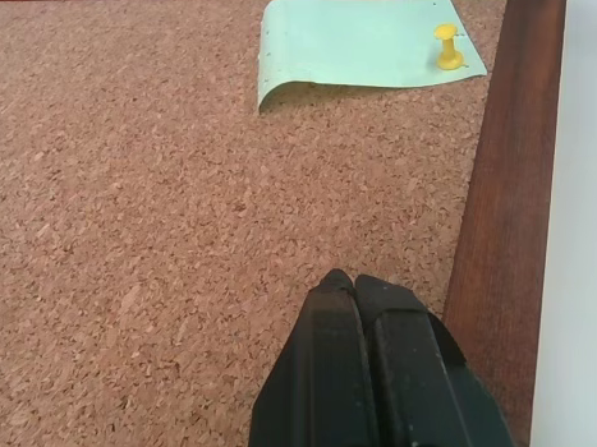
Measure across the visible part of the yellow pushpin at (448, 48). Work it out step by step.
True size ≈ 1.3 cm
Edges: (447, 23), (450, 69)
Apparent size = √((450 − 447)² + (69 − 23)²) = 46 px
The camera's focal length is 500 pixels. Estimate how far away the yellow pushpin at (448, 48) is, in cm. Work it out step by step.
Depth = focal length × true size ÷ apparent size = 500 × 1.3 ÷ 46 = 14.1 cm
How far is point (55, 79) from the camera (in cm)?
18.7
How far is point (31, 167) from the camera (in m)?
0.155
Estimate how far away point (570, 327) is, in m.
0.108
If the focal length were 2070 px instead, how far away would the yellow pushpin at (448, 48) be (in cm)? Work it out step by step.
Depth = focal length × true size ÷ apparent size = 2070 × 1.3 ÷ 46 = 58.5 cm
